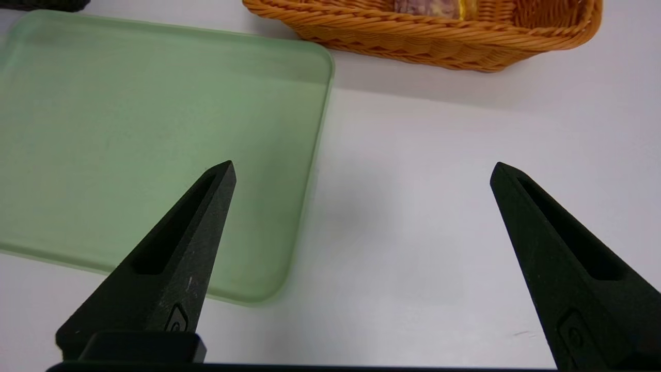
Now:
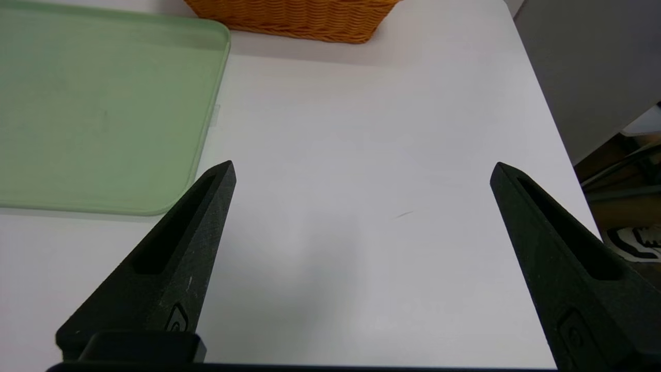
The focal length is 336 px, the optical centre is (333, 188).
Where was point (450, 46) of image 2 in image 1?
[621, 74]
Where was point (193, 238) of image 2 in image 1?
on the gripper
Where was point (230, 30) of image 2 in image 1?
[333, 53]
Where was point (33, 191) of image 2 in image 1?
hidden
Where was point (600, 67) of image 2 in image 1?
out of view
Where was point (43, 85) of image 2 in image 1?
[150, 132]
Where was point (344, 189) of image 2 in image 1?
[454, 290]
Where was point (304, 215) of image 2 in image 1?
[407, 318]
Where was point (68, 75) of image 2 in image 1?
[171, 119]
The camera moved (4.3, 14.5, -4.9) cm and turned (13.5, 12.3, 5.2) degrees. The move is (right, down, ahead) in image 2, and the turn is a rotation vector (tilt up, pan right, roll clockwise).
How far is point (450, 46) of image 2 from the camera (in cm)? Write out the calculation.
Match in image 1: (621, 74)
Lens distortion: small
Without the rotation = (621, 74) rotated by (-13.5, -12.3, -5.2) degrees = (498, 149)
Parallax in y = 149 - 46 = 103 px
Pixels from centre = 149 - 188 = -39 px
Depth = (focal length × move down - pixels from centre × move ahead) / parallax = (336 × 14.5 - (-39) × (-4.9)) / 103 = (4872 - 191.1) / 103 = 4680.9 / 103 = 45.4 cm
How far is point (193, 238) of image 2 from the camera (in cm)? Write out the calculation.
Match in image 1: it moves with the camera, so can't triangulate
Depth ≈ 8.3 cm
